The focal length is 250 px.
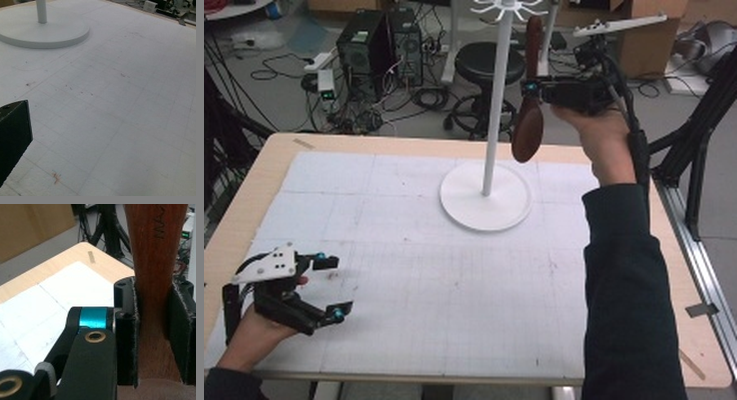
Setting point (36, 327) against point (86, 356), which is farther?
point (36, 327)

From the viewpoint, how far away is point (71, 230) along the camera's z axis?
2.142 meters

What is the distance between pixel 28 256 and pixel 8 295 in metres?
1.366

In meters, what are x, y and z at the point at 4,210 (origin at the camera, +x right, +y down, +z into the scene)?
(-0.650, -0.651, 1.772)

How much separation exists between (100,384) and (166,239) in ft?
0.155

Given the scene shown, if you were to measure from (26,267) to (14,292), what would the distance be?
1.244 metres

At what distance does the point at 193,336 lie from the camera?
0.069 metres

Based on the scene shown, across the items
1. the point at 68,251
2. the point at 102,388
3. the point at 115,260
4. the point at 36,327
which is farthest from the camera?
the point at 68,251

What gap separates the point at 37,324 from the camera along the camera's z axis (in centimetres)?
57.6

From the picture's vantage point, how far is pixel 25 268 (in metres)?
1.869

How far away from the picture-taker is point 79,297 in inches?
24.02

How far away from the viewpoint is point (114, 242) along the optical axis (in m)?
1.592

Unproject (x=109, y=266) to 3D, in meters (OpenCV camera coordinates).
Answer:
(0.035, -0.101, 0.692)

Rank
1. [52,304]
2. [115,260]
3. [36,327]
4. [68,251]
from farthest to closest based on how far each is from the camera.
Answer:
[68,251]
[115,260]
[52,304]
[36,327]

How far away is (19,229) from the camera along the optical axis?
1905mm

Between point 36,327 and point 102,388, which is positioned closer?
point 102,388

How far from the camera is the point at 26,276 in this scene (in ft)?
2.389

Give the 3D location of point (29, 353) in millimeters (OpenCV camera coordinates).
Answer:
(-136, 103, 523)

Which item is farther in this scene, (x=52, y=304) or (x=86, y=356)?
(x=52, y=304)

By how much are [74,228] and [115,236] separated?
0.709 m

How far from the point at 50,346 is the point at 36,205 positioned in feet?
5.361

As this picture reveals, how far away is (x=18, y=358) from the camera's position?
519 mm

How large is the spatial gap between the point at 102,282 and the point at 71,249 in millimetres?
215
